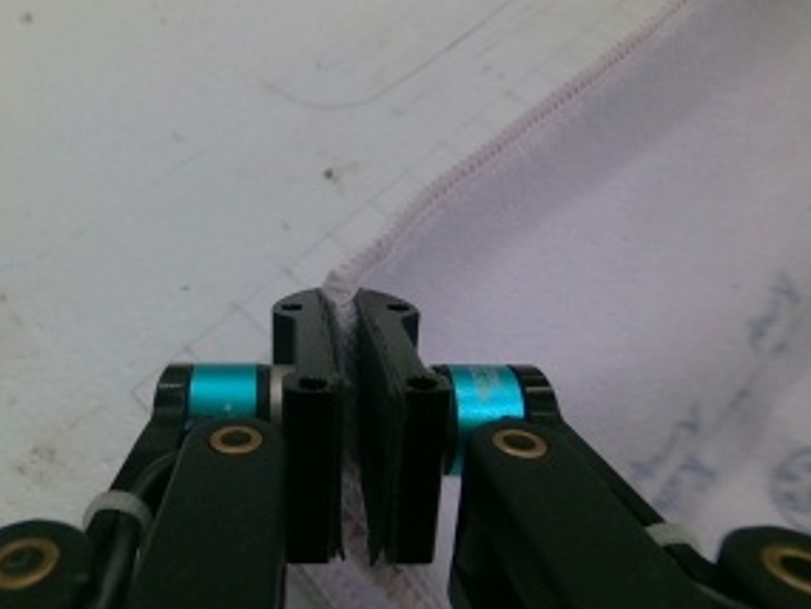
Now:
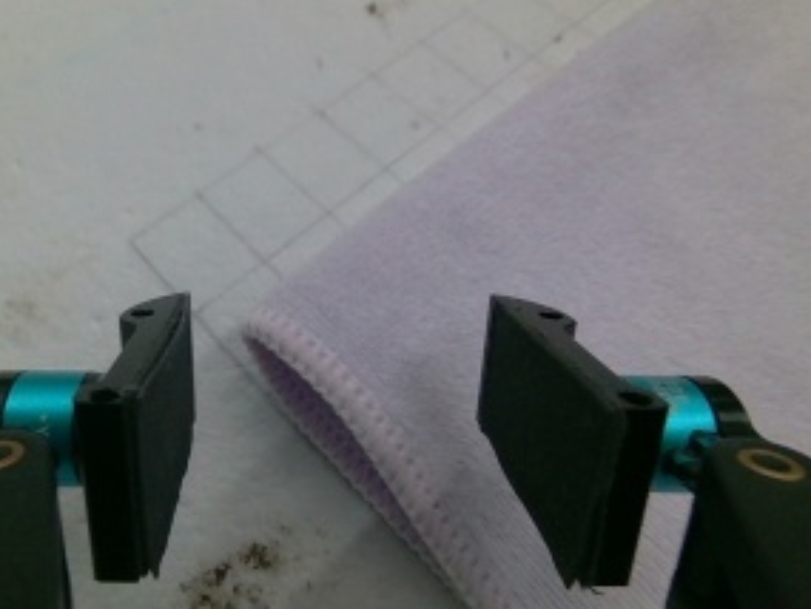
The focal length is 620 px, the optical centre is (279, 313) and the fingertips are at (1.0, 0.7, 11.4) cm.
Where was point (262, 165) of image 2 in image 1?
[239, 319]
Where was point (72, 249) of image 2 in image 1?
[84, 400]
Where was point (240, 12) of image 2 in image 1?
[219, 182]
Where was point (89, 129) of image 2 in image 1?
[97, 293]
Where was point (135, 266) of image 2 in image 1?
[136, 413]
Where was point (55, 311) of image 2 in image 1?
[72, 456]
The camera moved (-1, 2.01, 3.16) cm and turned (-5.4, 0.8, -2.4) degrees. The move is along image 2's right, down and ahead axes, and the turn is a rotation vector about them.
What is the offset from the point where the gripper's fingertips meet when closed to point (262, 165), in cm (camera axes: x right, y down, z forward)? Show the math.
Same point in image 1: (239, 319)
Lens distortion: small
Without the rotation = (239, 319) rotated by (5.4, -0.8, 2.4) degrees = (231, 259)
Parallax in y = 259 - 165 = 94 px
Pixels from centre = 259 - 313 = -54 px
Depth = (focal length × move down - pixels from centre × move ahead) / parallax = (620 × 2.01 - (-54) × 3.16) / 94 = (1246.2 - (-170.64)) / 94 = 1416.84 / 94 = 15.1 cm
Right of the camera = (x - centre x) × depth / focal length = (262 - 279) × 15.1 / 620 = -0.4 cm
Down from the camera = (y - centre y) × depth / focal length = (165 - 313) × 15.1 / 620 = -3.6 cm
Offset = (right, down, depth) - fingertips = (-0.4, -3.6, 15.1) - (1.0, 0.7, 11.4) = (-1.4, -4.3, 3.7) cm
Between the fingers? no
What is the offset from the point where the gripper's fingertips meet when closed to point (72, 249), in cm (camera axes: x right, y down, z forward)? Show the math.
Same point in image 1: (84, 400)
Lens distortion: small
Without the rotation = (84, 400) rotated by (5.4, -0.8, 2.4) degrees = (74, 333)
Parallax in y = 333 - 249 = 84 px
Pixels from centre = 333 - 313 = 20 px
Depth = (focal length × move down - pixels from centre × move ahead) / parallax = (620 × 2.01 - 20 × 3.16) / 84 = (1246.2 - 63.2) / 84 = 1183 / 84 = 14.1 cm
Right of the camera = (x - centre x) × depth / focal length = (72 - 279) × 14.1 / 620 = -4.7 cm
Down from the camera = (y - centre y) × depth / focal length = (249 - 313) × 14.1 / 620 = -1.5 cm
Offset = (right, down, depth) - fingertips = (-4.7, -1.5, 14.1) - (1.0, 0.7, 11.4) = (-5.7, -2.2, 2.7) cm
Between the fingers? no
